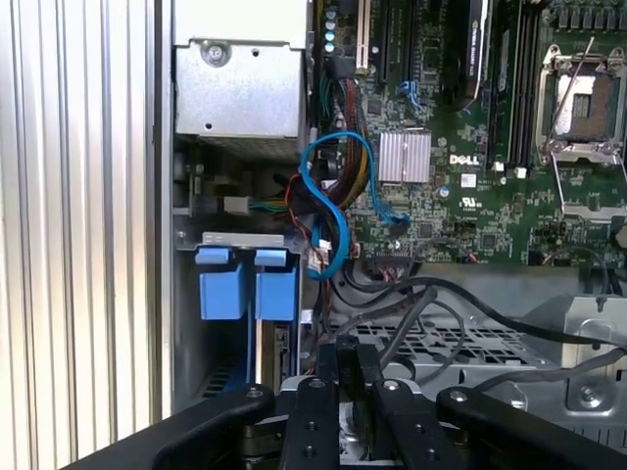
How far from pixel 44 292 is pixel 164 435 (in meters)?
0.363

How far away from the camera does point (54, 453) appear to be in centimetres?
38.9

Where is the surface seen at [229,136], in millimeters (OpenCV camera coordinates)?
(-43, -52, 196)

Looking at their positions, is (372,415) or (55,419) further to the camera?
(55,419)

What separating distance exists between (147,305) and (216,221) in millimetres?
180

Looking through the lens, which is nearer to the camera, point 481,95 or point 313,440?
point 313,440

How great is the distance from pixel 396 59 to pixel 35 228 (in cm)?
36.7

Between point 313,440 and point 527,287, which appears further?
point 527,287

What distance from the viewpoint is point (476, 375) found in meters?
0.274

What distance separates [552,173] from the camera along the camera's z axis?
33.9cm

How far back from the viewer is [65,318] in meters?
0.375

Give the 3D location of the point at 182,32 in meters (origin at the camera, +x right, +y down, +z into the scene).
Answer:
(-0.065, -0.102, 0.189)

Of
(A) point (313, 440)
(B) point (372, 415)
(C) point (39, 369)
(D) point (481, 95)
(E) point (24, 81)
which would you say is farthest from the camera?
(C) point (39, 369)

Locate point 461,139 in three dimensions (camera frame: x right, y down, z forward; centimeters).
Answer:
(12.8, -8.7, 33.6)

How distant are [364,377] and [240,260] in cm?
11.6

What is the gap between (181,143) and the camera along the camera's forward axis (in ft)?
0.682

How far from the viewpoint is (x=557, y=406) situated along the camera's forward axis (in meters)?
0.278

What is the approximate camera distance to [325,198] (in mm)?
251

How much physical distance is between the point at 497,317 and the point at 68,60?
45.0 cm

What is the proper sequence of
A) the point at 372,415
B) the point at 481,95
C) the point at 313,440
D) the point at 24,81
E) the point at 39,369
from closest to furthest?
the point at 313,440
the point at 372,415
the point at 481,95
the point at 24,81
the point at 39,369

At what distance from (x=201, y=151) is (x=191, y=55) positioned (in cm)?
5.3

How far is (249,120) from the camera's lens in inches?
7.66

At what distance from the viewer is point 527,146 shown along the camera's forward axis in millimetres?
329
